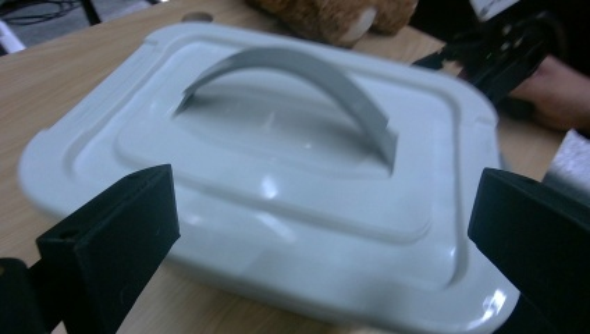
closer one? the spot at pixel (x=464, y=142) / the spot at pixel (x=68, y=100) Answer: the spot at pixel (x=464, y=142)
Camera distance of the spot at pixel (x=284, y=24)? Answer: about 48.7 cm
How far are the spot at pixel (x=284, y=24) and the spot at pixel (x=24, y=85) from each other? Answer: about 36.4 cm
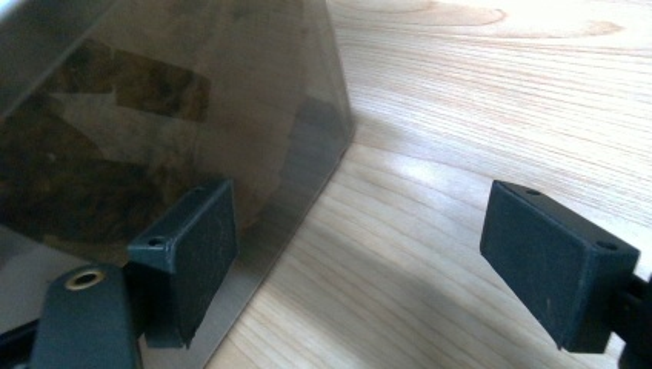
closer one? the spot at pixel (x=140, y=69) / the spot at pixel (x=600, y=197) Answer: the spot at pixel (x=140, y=69)
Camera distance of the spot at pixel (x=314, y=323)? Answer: about 14.1 cm
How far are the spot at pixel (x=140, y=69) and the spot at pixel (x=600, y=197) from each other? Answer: about 15.8 cm
